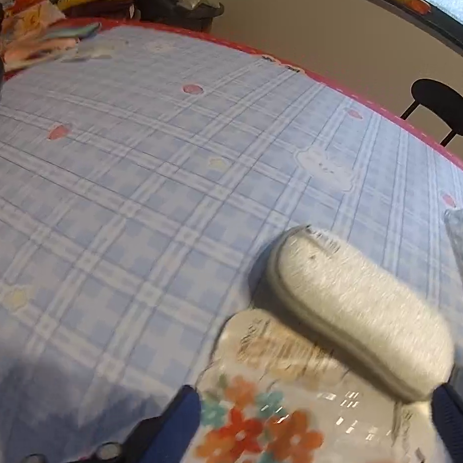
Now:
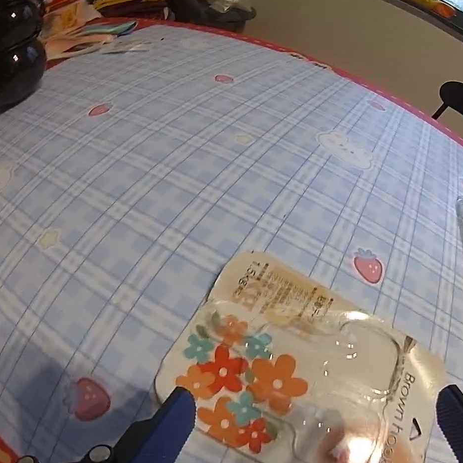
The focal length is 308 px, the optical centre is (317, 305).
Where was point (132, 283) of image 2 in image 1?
[115, 349]
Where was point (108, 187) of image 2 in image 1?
[75, 231]
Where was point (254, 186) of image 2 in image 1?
[233, 222]
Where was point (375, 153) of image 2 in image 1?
[355, 170]
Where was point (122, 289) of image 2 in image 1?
[105, 357]
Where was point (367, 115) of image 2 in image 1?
[344, 125]
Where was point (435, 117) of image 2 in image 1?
[405, 116]
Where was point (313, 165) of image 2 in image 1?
[293, 191]
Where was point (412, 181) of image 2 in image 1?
[394, 200]
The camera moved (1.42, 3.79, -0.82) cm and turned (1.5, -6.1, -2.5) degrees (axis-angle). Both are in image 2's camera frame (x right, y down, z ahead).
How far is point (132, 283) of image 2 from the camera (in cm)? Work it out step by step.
Match in image 1: (115, 349)
Lens distortion: too large to triangulate
Depth by eye ≈ 16.3 cm
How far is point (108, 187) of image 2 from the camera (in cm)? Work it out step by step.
Match in image 1: (75, 231)
Lens distortion: too large to triangulate
Depth by eye ≈ 18.3 cm
